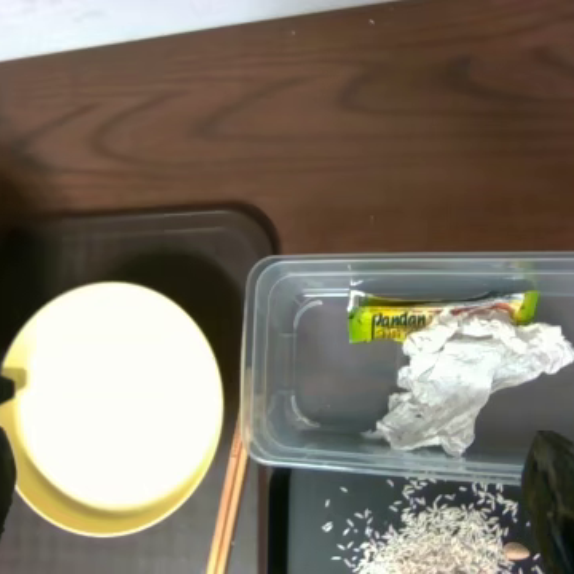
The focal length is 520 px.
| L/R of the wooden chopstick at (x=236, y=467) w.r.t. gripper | Left |
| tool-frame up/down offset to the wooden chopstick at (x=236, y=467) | 23 cm down |
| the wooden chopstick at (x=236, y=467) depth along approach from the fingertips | 24 cm |
